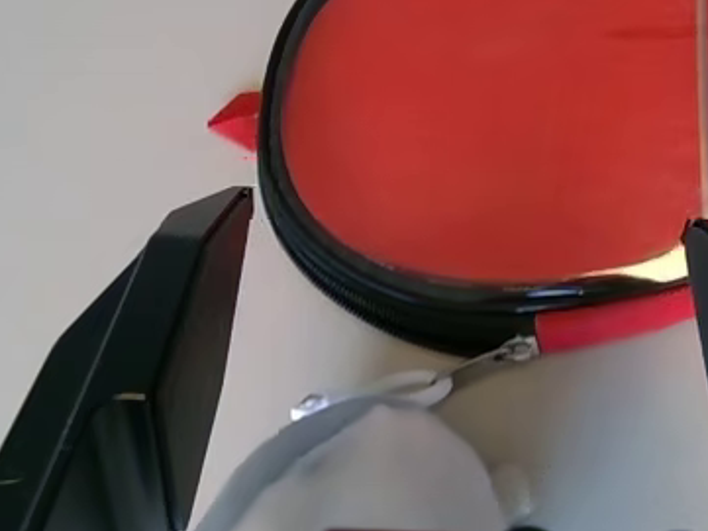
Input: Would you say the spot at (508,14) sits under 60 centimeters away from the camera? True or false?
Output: True
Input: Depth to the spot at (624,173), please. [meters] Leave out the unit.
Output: 0.23
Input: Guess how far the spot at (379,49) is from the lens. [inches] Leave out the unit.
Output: 11
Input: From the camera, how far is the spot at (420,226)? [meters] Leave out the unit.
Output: 0.24
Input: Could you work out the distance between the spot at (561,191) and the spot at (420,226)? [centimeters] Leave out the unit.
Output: 5
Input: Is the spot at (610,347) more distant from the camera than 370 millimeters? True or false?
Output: False
